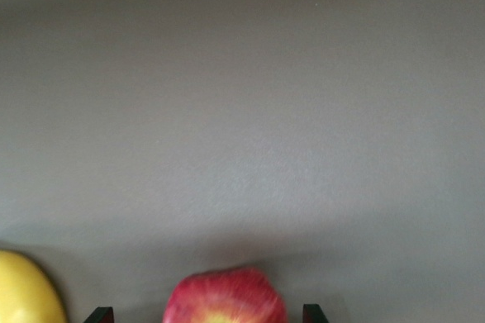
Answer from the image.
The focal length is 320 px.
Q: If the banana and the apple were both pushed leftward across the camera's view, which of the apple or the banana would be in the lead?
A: The banana.
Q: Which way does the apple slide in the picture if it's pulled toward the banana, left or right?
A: Left.
